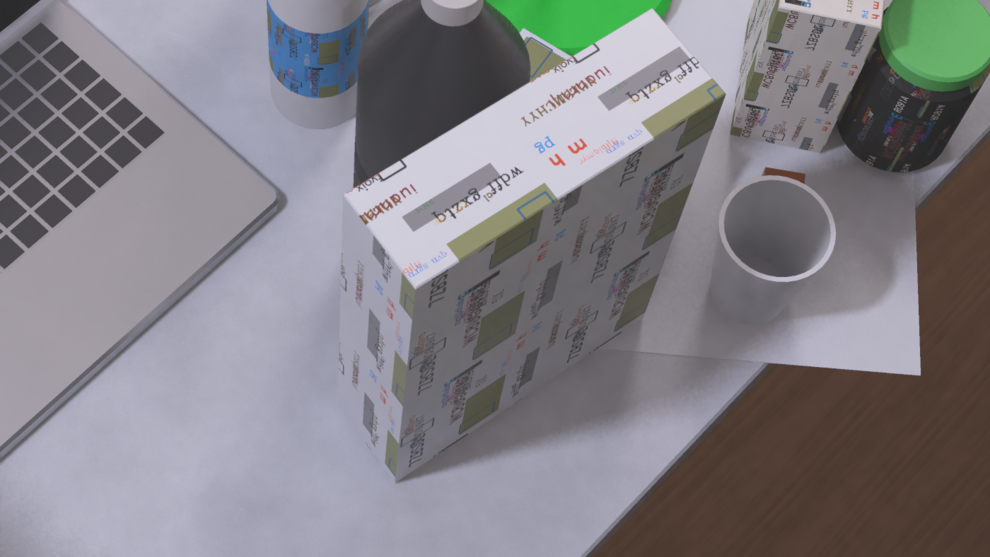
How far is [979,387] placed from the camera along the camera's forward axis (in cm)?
201.0

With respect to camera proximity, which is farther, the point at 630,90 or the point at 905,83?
the point at 905,83

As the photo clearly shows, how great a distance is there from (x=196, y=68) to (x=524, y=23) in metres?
0.21

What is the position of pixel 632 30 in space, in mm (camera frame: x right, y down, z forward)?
(67, -121, 983)

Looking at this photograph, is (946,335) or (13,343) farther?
(946,335)

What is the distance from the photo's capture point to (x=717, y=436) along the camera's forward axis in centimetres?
196.5

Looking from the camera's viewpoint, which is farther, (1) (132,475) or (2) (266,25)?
(2) (266,25)

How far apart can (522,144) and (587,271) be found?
0.443 ft

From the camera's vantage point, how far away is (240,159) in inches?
48.63

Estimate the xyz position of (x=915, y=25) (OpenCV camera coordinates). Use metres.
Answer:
(0.249, -0.150, 1.189)

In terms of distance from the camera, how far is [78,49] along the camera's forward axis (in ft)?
4.12

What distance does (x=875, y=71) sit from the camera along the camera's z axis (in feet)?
3.95

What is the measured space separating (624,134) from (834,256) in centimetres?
33.4

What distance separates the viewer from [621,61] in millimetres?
975

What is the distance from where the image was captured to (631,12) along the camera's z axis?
50.92 inches

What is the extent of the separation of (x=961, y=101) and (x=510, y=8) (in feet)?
0.95

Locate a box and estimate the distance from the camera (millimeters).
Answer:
(801,68), 1196 millimeters

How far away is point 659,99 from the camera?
0.97 m
